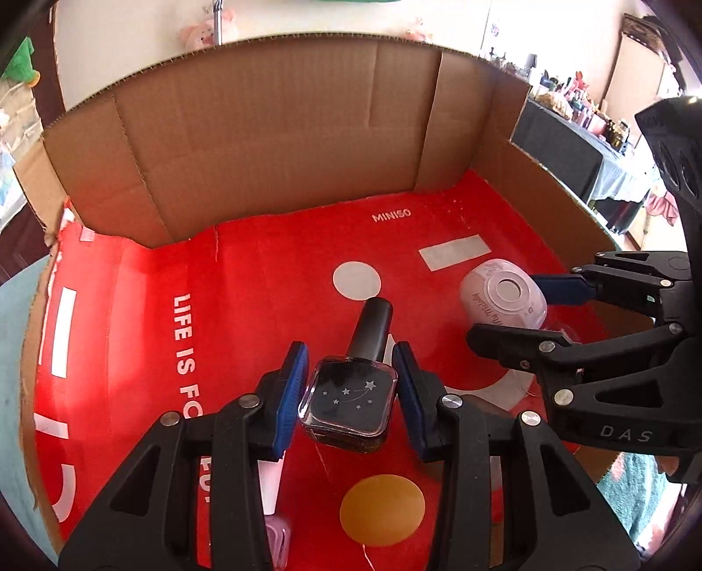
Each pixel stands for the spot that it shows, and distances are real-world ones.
Q1. Point (257, 269) to point (153, 383), how far? Reply in plain English.
A1. I get 10.0 centimetres.

Q2. distance camera point (292, 411)
Reply in plain English.
A2. Depth: 8.5 centimetres.

Q3. Which is nearer to the camera, would you say: point (153, 383) or point (438, 452)? Reply in plain English.
A3. The closer one is point (438, 452).

Q4. From where the camera sits, does point (257, 269) lie nearer than point (176, 372)? (Y/N)
A4. N

Q5. Distance of point (439, 119) from the lens? Reply in plain English.
A5. Approximately 17.8 centimetres.

Q6. Give the depth of point (535, 221) relative to the camera. Reply in plain English.
A6. Its depth is about 18.1 centimetres.

